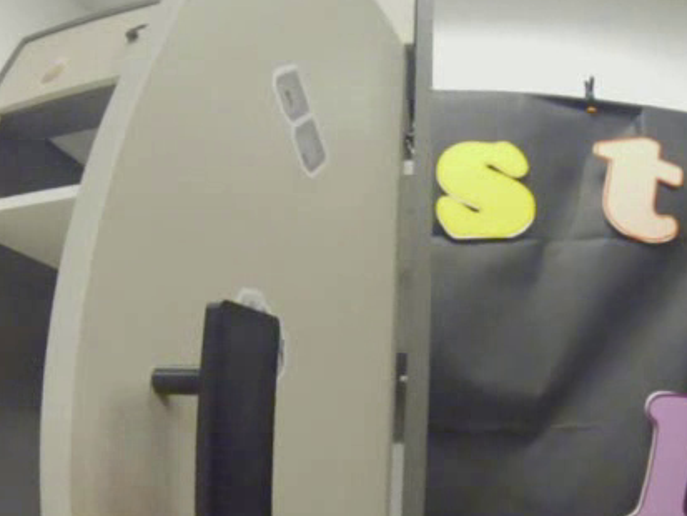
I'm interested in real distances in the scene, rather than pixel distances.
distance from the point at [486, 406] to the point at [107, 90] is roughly 75.6cm
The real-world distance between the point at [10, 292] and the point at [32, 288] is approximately 4.3cm.
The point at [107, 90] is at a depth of 52.0cm.
